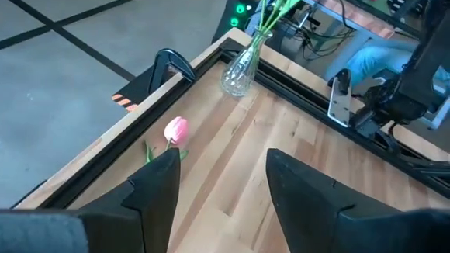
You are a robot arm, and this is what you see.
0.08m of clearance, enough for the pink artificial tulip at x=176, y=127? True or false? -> True.
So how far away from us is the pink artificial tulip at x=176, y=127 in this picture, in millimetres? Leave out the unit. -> 404
